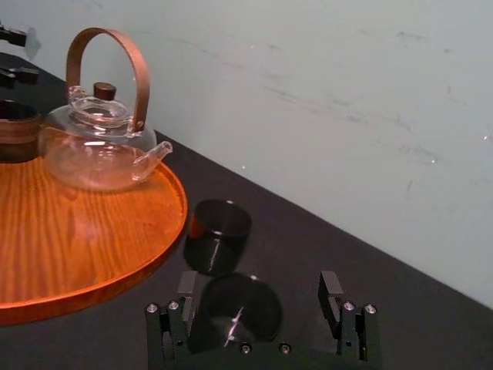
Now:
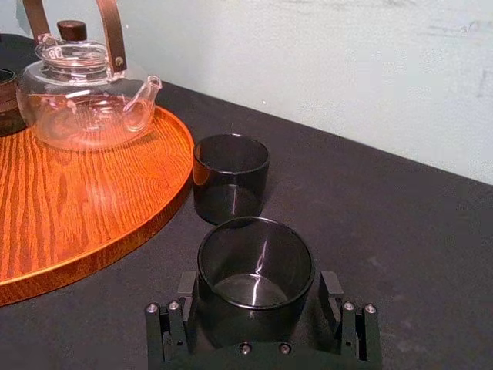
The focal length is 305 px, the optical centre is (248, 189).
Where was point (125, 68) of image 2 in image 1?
[142, 129]
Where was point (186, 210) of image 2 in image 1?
[176, 255]
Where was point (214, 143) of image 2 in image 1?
[208, 205]
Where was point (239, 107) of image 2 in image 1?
[222, 167]
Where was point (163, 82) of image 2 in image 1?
[156, 132]
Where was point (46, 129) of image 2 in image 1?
[59, 165]
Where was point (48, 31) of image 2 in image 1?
[78, 84]
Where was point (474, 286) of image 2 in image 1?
[389, 343]
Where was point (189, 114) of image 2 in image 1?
[179, 167]
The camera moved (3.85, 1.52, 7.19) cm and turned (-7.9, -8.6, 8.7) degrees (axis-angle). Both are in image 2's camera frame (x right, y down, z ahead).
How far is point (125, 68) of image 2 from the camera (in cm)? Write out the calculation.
Same point in image 1: (142, 129)
Lens distortion: small
Without the rotation = (142, 129) rotated by (7.9, 8.6, -8.7) degrees = (178, 101)
Parallax in x = 178 - 125 = 53 px
Pixels from centre = 178 - 248 = -70 px
Depth = (focal length · move right - pixels from centre · move ahead) / parallax = (305 · 3.85 - (-70) · 7.19) / 53 = (1174.25 - (-503.3)) / 53 = 1677.55 / 53 = 31.7 cm
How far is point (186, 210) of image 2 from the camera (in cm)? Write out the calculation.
Same point in image 1: (176, 255)
Lens distortion: small
Without the rotation = (176, 255) rotated by (7.9, 8.6, -8.7) degrees = (231, 217)
Parallax in x = 231 - 186 = 45 px
Pixels from centre = 231 - 248 = -17 px
Depth = (focal length · move right - pixels from centre · move ahead) / parallax = (305 · 3.85 - (-17) · 7.19) / 45 = (1174.25 - (-122.23)) / 45 = 1296.48 / 45 = 28.8 cm
